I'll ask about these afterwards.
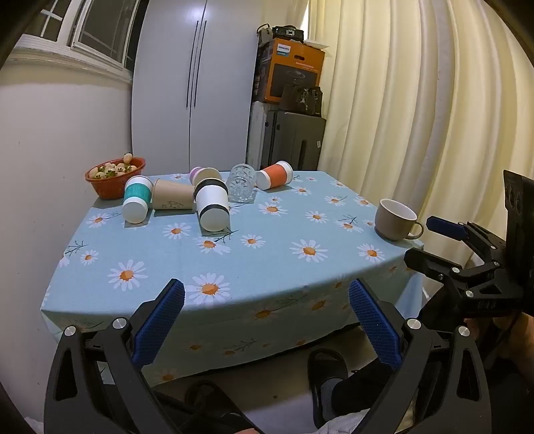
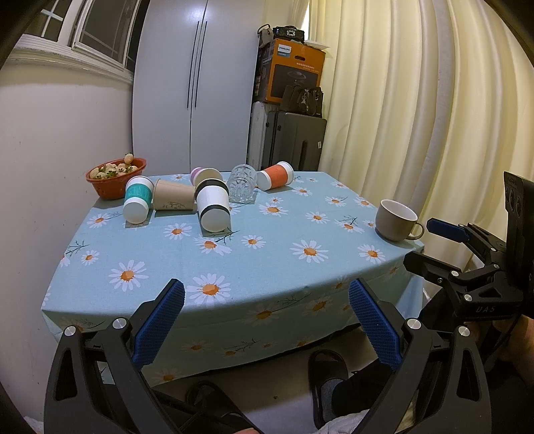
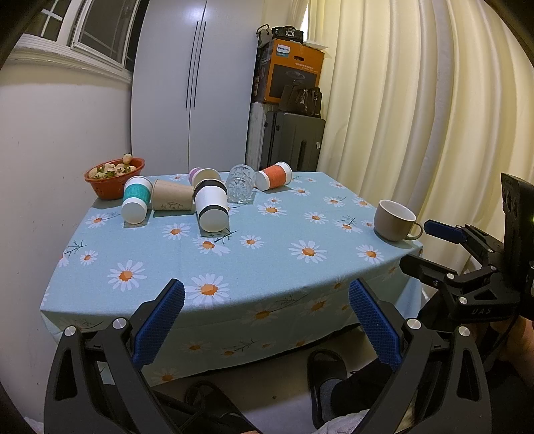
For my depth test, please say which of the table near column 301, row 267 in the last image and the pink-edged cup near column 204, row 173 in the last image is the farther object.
pink-edged cup

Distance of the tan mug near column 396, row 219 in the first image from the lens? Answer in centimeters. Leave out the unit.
38.1

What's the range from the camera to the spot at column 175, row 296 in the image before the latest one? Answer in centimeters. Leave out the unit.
9.7

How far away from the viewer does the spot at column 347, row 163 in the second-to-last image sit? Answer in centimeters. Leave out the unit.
125.4

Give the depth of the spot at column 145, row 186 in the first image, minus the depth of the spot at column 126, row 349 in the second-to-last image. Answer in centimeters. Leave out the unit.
32.6

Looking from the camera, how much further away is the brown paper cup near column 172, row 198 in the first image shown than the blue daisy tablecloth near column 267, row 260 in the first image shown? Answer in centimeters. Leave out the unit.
6.8

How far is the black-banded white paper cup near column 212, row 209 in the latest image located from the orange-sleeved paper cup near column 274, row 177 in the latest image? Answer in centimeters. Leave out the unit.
25.6

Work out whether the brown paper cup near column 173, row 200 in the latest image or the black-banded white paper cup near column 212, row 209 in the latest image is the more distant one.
brown paper cup

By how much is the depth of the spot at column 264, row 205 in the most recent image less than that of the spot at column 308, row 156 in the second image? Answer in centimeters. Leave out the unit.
92.0

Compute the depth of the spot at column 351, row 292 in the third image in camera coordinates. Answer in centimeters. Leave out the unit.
10.7

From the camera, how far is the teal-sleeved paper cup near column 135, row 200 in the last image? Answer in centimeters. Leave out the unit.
33.8

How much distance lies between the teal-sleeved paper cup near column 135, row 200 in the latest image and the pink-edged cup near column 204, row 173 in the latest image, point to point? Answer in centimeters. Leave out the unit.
17.6

